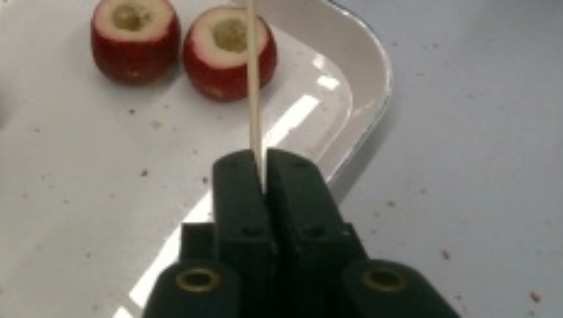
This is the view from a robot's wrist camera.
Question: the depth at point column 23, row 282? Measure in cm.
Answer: About 14.5 cm from the camera.

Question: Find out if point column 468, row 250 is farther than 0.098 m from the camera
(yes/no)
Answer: yes

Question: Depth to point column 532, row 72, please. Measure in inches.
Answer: Around 8.0 in.

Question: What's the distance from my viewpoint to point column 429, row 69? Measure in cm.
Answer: Approximately 20.0 cm.

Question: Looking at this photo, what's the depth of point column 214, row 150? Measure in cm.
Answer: Around 17.1 cm.

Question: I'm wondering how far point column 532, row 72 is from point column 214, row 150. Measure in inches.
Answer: About 4.7 in.

